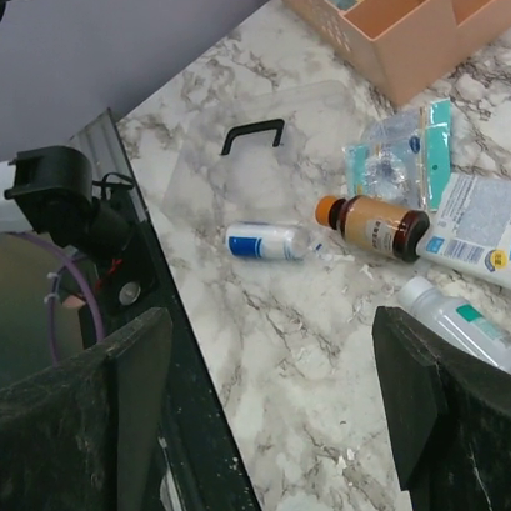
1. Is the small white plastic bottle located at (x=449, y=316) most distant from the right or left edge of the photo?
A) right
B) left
B) left
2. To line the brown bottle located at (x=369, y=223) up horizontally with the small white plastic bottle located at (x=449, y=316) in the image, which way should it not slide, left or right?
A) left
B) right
A) left
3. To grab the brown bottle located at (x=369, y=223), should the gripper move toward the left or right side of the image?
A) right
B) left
A) right
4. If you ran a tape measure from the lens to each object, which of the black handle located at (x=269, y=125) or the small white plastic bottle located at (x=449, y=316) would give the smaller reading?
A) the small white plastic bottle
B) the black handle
A) the small white plastic bottle
